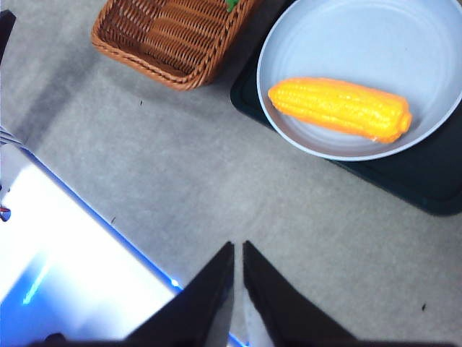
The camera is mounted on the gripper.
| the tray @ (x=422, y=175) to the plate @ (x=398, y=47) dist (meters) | 0.133 |
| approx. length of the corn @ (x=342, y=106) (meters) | 0.133 |
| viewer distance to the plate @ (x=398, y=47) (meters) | 0.329 |
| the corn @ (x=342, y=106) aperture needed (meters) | 0.045 |
